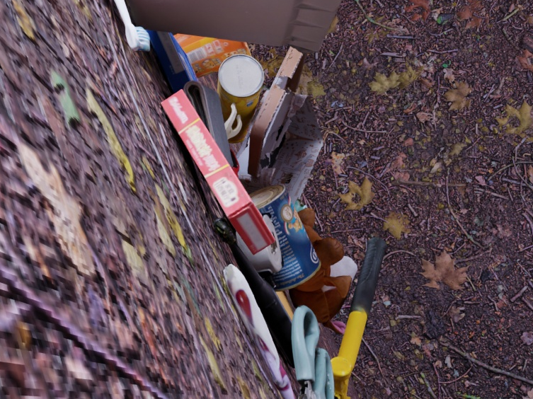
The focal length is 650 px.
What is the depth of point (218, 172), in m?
0.578
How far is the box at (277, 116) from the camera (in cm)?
99.1
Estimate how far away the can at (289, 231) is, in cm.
78.4
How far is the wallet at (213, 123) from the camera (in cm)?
72.6
